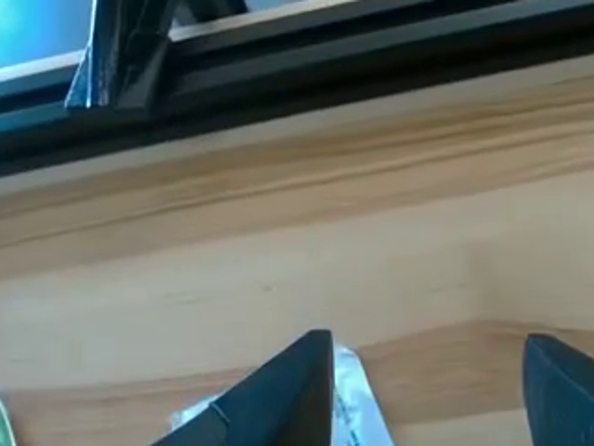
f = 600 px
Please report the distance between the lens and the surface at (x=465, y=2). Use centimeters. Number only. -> 16.3
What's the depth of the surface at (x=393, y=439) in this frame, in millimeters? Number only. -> 134
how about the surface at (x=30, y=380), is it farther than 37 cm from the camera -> no
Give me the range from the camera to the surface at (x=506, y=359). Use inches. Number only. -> 5.3
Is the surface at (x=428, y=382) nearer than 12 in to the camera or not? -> yes
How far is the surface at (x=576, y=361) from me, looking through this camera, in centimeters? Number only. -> 8.7
